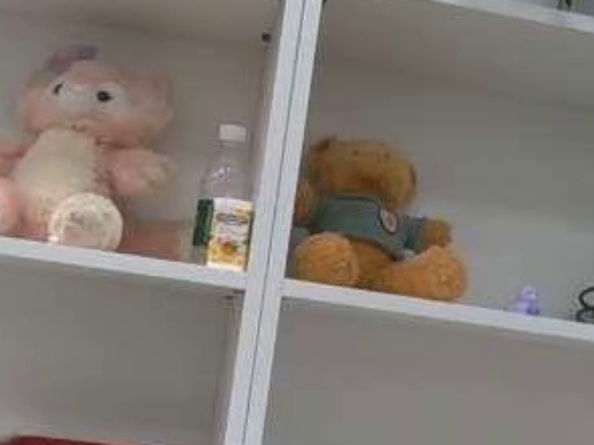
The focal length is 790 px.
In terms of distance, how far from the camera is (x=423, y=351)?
1067 millimetres

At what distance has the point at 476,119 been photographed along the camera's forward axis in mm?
1126

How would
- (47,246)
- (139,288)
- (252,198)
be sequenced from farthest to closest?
(139,288)
(252,198)
(47,246)

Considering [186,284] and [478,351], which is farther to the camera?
[478,351]

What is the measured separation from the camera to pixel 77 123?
924mm

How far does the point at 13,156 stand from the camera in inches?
36.25

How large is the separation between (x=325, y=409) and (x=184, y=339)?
0.687 feet

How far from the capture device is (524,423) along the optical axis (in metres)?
1.077

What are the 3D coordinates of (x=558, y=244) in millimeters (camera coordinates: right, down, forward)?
(365, 33, 1123)

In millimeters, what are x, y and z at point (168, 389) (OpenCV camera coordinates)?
(-168, 219, 1009)

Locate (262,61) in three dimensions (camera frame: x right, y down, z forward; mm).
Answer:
(-47, -215, 1086)

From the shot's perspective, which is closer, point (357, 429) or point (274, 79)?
point (274, 79)

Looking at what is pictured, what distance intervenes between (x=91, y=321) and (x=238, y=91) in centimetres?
36.3

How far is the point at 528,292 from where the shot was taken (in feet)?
3.103

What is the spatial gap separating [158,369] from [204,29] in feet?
1.460

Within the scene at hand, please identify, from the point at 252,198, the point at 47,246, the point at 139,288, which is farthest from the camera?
the point at 139,288

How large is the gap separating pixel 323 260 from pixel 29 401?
0.439 meters

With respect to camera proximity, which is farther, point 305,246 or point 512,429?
point 512,429

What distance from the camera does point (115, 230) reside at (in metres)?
0.824

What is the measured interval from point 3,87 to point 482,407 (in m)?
0.767

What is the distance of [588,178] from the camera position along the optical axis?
1.144 m

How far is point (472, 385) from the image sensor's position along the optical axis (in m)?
1.072

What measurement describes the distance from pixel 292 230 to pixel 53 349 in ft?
1.131
